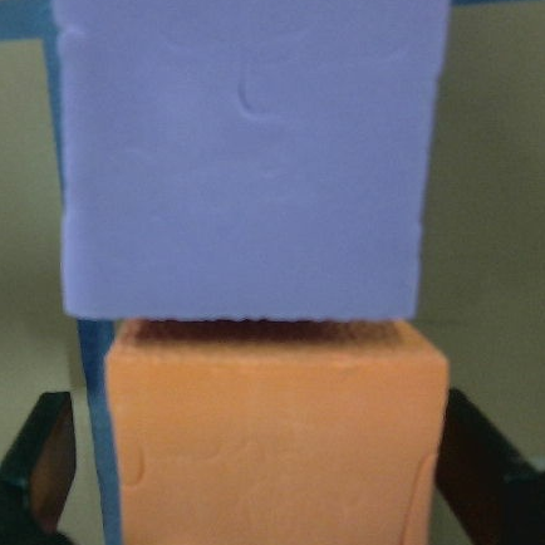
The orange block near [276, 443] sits 6 cm from the gripper's fingertips.
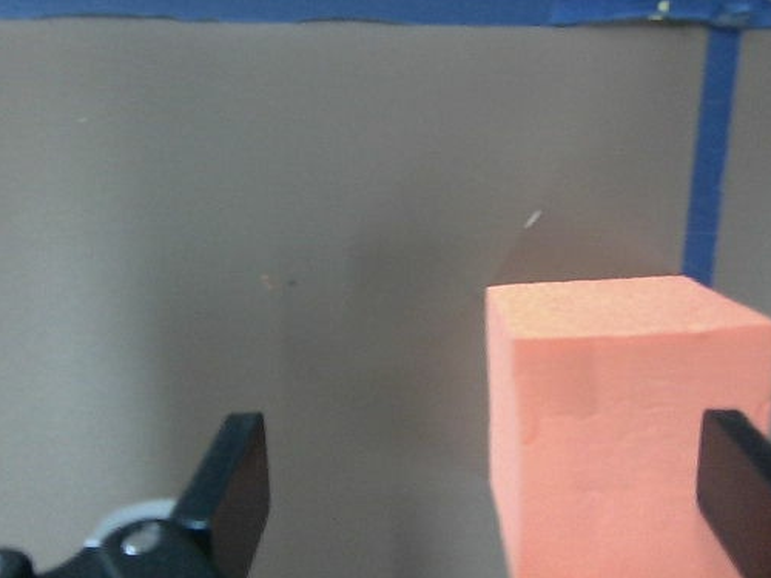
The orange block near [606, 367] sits 3 cm from the gripper's fingertips.
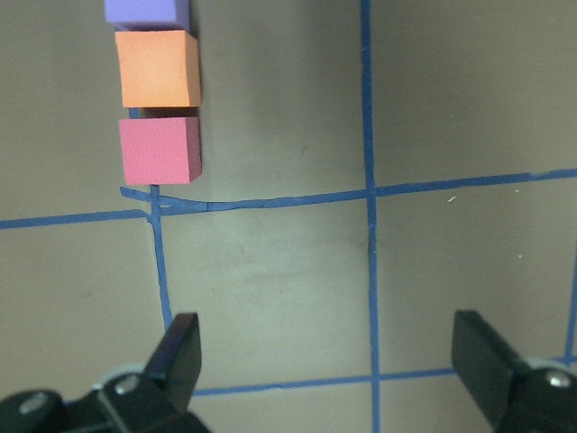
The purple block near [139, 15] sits 30 cm from the gripper's fingertips.
